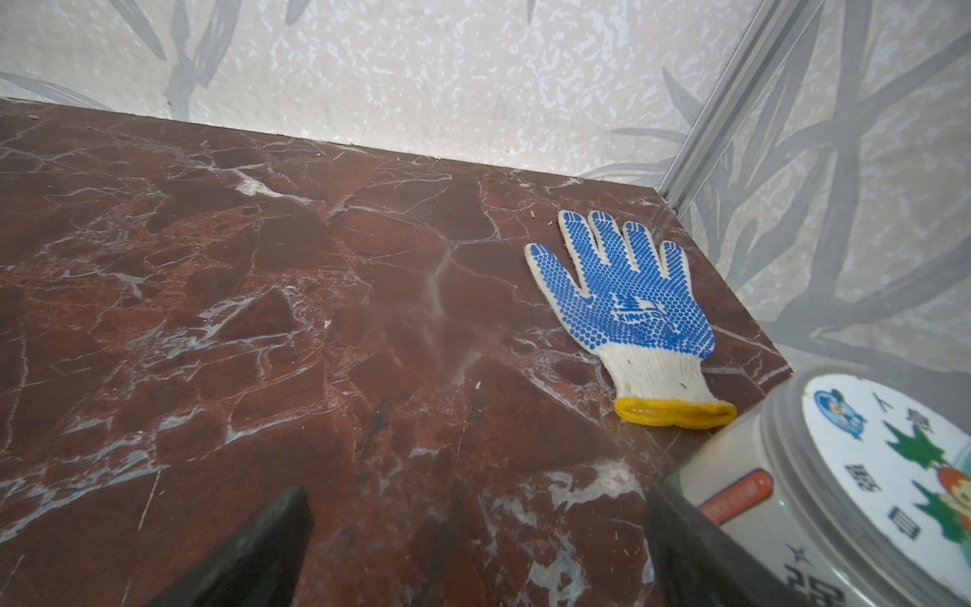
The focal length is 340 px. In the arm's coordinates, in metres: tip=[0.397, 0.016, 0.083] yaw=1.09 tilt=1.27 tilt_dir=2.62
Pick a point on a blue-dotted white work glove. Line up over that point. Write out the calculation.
Blue-dotted white work glove: pixel (632, 314)
Going straight down, the gripper lands at: (444, 565)
Gap right in the image: about 0.137 m
Gap up in the image: about 0.149 m
Image right, in the arm's axes = (cos(yaw), sin(yaw)) = (cos(1.09), sin(1.09)) = (0.462, 0.887)
Image up, in the arm's axes = (-sin(yaw), cos(yaw)) = (-0.887, 0.462)
Move = gap right * image right + gap up * image up = 0.137 * (0.462, 0.887) + 0.149 * (-0.887, 0.462) = (-0.069, 0.190) m
New position = tip + move = (0.397, 0.016) + (-0.069, 0.190) = (0.328, 0.206) m
Length of the move = sqrt((-0.069)^2 + 0.190^2) = 0.202 m
Already lined up (within 0.02 m)? 0.202 >= 0.02, so no
